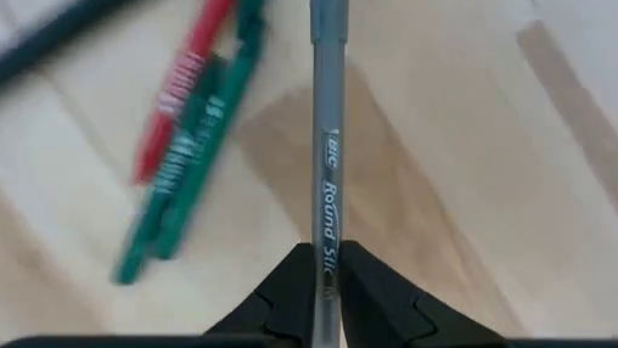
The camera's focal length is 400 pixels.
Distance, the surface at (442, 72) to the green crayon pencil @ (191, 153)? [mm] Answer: approx 84 millimetres
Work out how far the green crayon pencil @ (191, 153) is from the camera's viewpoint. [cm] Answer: 12.9 centimetres, roughly.
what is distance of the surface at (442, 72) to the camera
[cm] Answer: Around 12.6 centimetres.
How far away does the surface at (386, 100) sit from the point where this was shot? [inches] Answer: 5.0 inches, roughly.
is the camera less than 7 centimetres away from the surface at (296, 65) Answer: No
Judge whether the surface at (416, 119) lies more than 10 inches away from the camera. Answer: No
